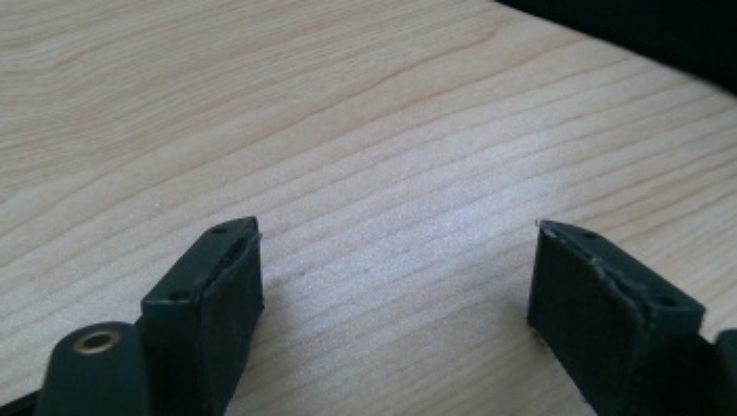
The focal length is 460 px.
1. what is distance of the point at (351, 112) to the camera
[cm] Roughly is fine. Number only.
14
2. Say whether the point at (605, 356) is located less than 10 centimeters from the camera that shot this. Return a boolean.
true
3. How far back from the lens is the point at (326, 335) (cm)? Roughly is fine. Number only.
10
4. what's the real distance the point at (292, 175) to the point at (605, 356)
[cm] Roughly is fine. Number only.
9
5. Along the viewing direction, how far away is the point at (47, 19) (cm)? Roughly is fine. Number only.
16
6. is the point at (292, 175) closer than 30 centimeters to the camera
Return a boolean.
true
